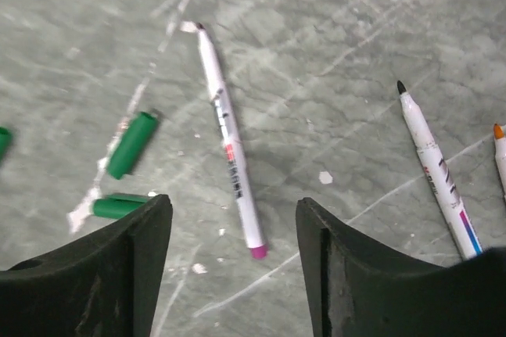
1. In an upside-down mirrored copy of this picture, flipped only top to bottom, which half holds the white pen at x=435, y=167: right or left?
right
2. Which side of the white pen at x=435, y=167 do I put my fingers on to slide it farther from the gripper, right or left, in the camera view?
left
